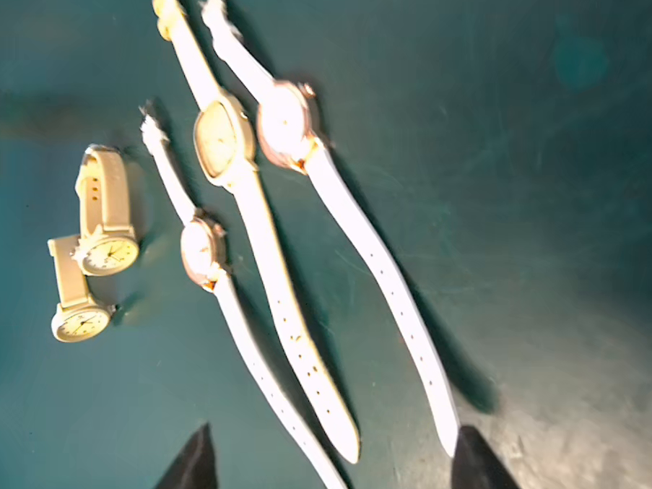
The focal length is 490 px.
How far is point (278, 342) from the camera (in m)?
0.211
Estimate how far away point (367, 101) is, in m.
0.175
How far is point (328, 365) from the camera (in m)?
0.191
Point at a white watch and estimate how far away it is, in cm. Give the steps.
Position in the image: (201, 238)
Endpoints: (142, 123), (302, 451)
Apparent size = sqrt((302 - 142)^2 + (451 - 123)^2) = 365 px
Physical size ≈ 17.6 cm
Distance from the camera = focal length * physical size / apparent size = 490 * 17.6 / 365 = 23.6 cm
